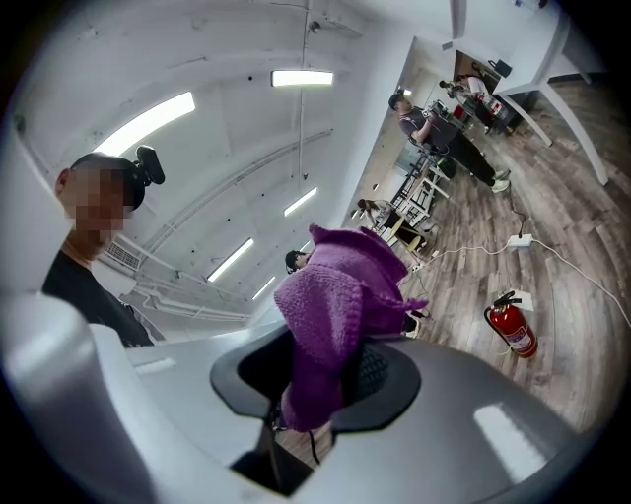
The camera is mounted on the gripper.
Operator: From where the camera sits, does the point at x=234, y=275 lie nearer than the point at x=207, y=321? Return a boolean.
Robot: False
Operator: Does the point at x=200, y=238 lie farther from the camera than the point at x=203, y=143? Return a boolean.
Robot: True
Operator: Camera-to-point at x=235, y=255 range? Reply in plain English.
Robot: 9 ft.
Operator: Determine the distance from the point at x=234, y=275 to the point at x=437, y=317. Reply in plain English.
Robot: Somewhere around 17 ft.
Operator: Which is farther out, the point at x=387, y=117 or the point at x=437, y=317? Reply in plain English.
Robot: That would be the point at x=387, y=117.
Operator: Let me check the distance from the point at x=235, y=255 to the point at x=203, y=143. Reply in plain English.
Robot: 7 ft or so.
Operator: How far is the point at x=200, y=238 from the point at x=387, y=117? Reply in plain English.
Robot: 16 ft
